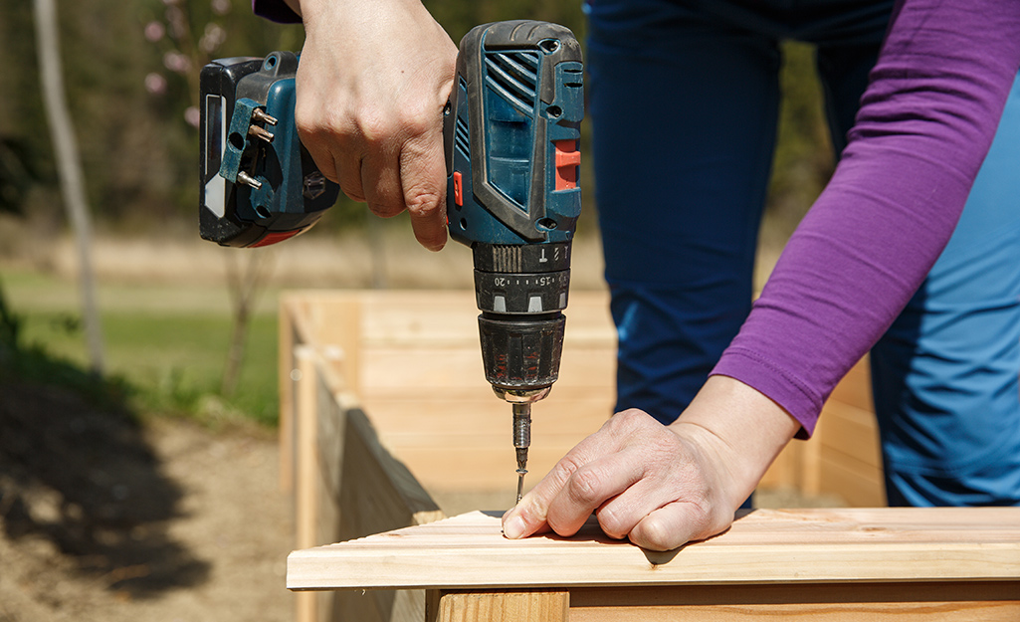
The estimated width of the drill chuck at (521, 315) is 4 cm.
The cordless drill at (485, 188) measures 19 cm across.
Relative to the camera, the drill chuck at (521, 315) sits at a depth of 61 cm.
